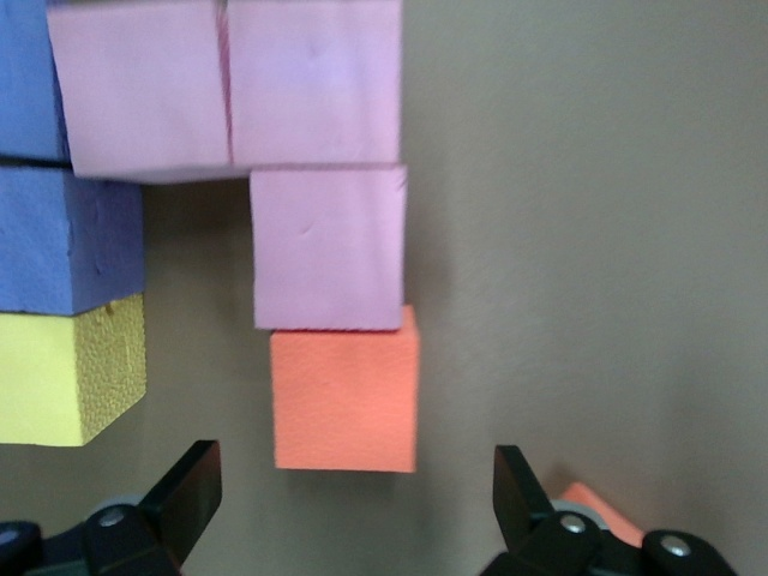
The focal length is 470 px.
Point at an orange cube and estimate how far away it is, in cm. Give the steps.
Position in the image: (346, 387)
Edge pixels: (273, 389), (418, 389)
Apparent span = 418 - 273 = 145 px
Actual span ~ 5.9 cm
Depth = focal length * actual span / apparent span = 470 * 5.9 / 145 = 19.1 cm
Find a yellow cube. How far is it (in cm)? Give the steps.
Position in the image: (66, 366)
Edge pixels: (73, 317), (73, 447)
Apparent span = 447 - 317 = 130 px
Actual span ~ 5.7 cm
Depth = focal length * actual span / apparent span = 470 * 5.7 / 130 = 20.6 cm
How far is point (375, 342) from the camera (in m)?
0.185
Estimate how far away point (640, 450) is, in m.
0.257
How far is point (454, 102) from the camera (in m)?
0.225
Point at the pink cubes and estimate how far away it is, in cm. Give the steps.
Position in the image: (325, 240)
Edge pixels: (328, 169), (328, 329)
Apparent span = 329 - 169 = 160 px
Actual span ~ 6.2 cm
Depth = focal length * actual span / apparent span = 470 * 6.2 / 160 = 18.2 cm
